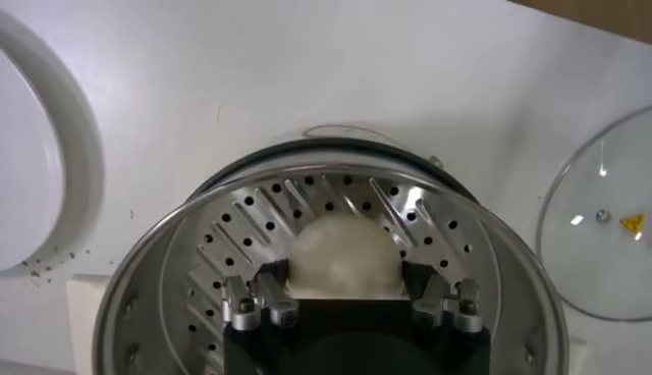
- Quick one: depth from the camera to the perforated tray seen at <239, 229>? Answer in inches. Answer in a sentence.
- Looking through the camera, the perforated tray seen at <239, 229> is about 10.1 in away.
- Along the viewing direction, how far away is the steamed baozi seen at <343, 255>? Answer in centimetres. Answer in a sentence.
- Relative to the camera, the steamed baozi seen at <343, 255> sits at a depth of 23.3 cm.
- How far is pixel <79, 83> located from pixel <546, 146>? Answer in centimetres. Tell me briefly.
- Between pixel <79, 83> and pixel <546, 146>, the distance is 52.3 cm.
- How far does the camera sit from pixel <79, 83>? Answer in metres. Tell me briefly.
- Pixel <79, 83> appears at a camera distance of 0.360 m.
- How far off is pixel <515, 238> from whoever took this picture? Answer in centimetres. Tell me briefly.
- In camera coordinates, pixel <515, 238> has a depth of 18.0 cm.
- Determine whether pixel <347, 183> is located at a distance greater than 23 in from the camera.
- no
